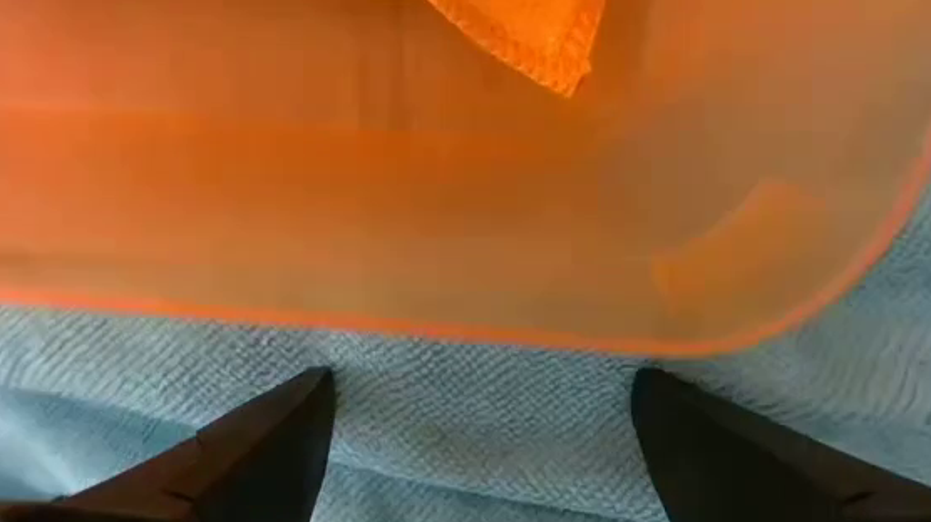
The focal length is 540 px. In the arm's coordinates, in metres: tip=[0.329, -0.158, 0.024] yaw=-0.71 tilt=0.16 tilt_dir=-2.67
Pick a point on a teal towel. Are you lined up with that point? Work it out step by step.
Teal towel: pixel (471, 415)
Going straight down, the gripper lands at: (490, 397)
Error right in the picture ≈ -0.004 m
Error up in the picture ≈ -0.005 m
Picture right, in the arm's axes = (cos(yaw), sin(yaw)) = (cos(-0.71), sin(-0.71)) = (0.758, -0.652)
Picture up, in the arm's axes = (-sin(yaw), cos(yaw)) = (0.652, 0.758)
Move = error right × picture right + error up × picture up = -0.004 × (0.758, -0.652) + (-0.005) × (0.652, 0.758) = (-0.006, -0.001) m
Goal = tip + move = (0.329, -0.158) + (-0.006, -0.001) = (0.323, -0.159) m
Length of the move = √((-0.006)² + (-0.001)²) = 0.006 m
Lined up (within 0.02 m)? 0.006 < 0.02, so yes
